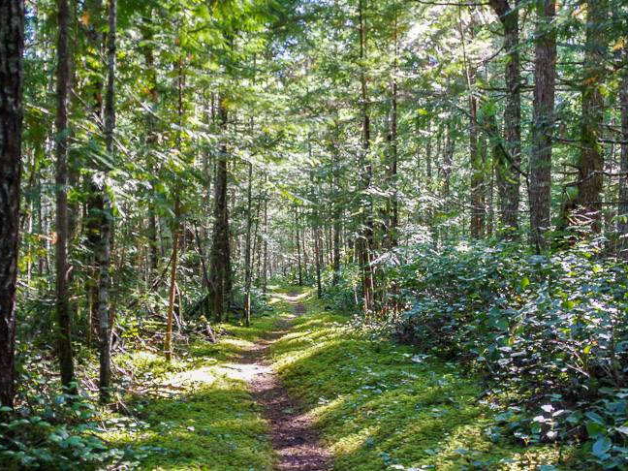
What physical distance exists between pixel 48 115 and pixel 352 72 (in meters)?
8.70

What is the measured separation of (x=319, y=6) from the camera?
46.8 ft

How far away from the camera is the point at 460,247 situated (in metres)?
10.0

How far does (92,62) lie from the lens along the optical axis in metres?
7.88

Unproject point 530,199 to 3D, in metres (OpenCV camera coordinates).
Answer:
(4.19, -0.70, 9.51)

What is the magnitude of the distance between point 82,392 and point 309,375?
4.76m

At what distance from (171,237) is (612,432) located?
35.5 feet

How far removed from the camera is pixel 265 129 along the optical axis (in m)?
11.4

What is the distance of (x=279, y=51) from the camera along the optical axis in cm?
1744

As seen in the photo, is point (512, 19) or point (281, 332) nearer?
point (512, 19)

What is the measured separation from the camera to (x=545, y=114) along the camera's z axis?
8112 mm

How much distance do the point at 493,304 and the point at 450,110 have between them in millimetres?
4181

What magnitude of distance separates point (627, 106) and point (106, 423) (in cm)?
1022

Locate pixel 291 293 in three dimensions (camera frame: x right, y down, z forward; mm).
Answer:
(-1981, 5037, 43193)

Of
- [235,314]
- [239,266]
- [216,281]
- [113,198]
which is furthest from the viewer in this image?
[239,266]

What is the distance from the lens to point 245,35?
13.9 metres

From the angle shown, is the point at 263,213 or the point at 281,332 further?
the point at 263,213

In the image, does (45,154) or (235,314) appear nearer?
(45,154)

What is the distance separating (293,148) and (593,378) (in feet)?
33.0

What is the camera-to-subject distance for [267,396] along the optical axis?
9.77 meters

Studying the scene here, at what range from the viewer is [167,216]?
313 inches

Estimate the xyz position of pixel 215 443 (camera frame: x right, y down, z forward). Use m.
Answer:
(-1.33, 2.82, 6.72)

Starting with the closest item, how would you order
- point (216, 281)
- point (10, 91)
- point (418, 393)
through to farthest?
point (10, 91) → point (418, 393) → point (216, 281)
